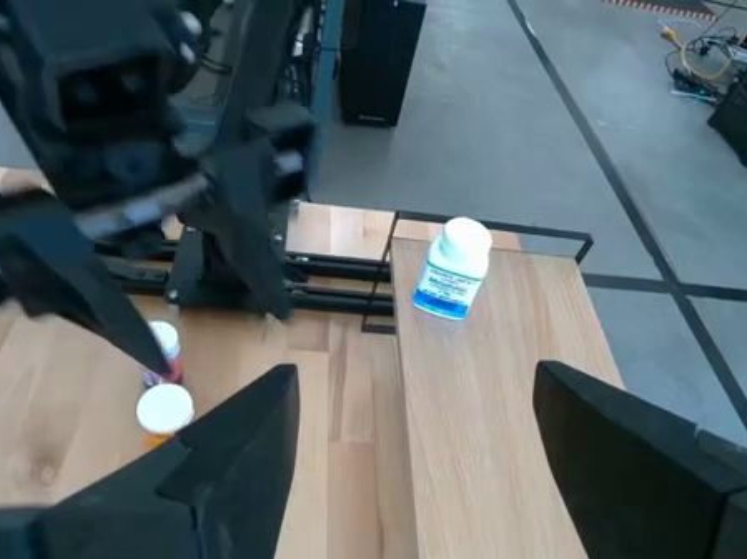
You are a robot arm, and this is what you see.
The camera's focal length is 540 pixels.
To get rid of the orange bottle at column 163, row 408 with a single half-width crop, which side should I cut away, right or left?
left
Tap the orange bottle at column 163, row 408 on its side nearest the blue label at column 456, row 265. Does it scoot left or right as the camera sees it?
left
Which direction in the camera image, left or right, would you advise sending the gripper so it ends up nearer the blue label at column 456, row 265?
right
